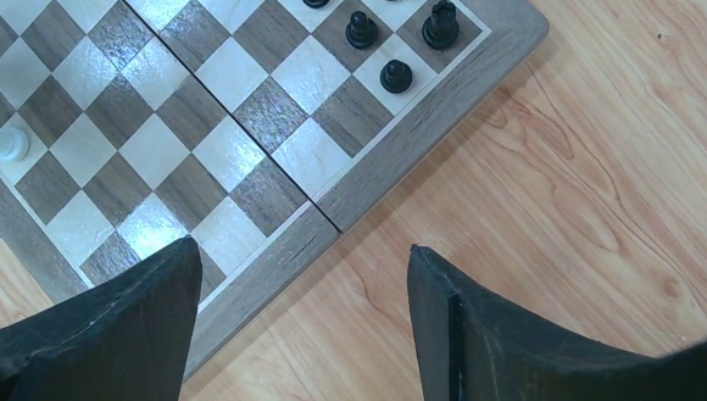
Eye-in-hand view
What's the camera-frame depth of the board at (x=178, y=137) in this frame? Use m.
0.272 metres
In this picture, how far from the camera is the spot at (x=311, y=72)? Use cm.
26.5 centimetres
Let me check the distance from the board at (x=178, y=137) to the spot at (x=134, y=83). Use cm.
4.0 centimetres
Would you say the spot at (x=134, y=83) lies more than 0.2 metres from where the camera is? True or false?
true
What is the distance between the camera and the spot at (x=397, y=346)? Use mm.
282 millimetres
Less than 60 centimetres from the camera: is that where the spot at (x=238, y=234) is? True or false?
true
